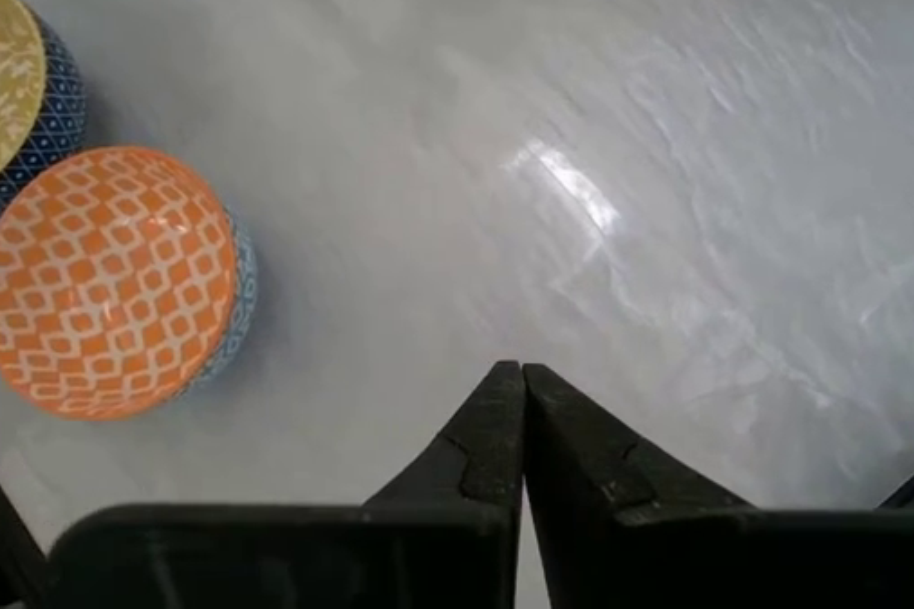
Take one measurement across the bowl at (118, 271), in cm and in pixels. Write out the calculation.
True size ≈ 11.3 cm
Opposite edges: (58, 165), (167, 397)
Size in the image = √((167 − 58)² + (397 − 165)²) = 256 px
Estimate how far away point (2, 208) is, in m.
0.278
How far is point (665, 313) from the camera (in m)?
0.277
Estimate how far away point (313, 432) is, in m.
0.291
